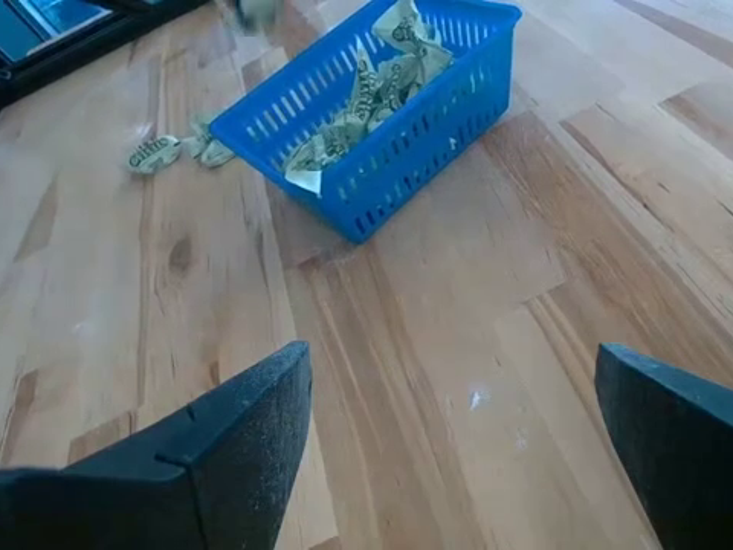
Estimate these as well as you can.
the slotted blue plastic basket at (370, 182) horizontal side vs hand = left
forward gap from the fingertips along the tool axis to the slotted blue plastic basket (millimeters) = 160
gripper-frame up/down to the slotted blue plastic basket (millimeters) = up: 12
